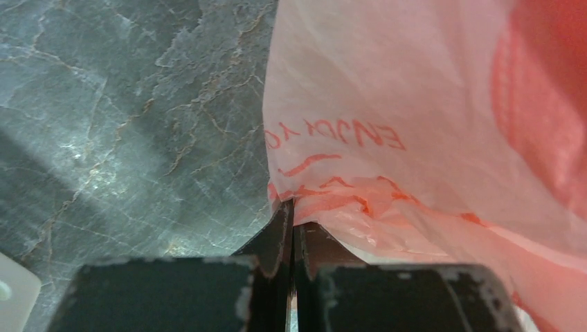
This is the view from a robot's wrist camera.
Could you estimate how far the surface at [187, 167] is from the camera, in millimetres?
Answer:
About 144 millimetres.
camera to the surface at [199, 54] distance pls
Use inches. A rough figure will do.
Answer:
About 5 inches.
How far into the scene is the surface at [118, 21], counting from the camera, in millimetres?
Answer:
About 119 millimetres.
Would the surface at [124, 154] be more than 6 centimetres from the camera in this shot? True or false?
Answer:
True.
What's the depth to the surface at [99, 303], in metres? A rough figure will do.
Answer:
About 0.03 metres.
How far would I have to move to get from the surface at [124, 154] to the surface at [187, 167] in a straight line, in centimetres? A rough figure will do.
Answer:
About 3 centimetres.
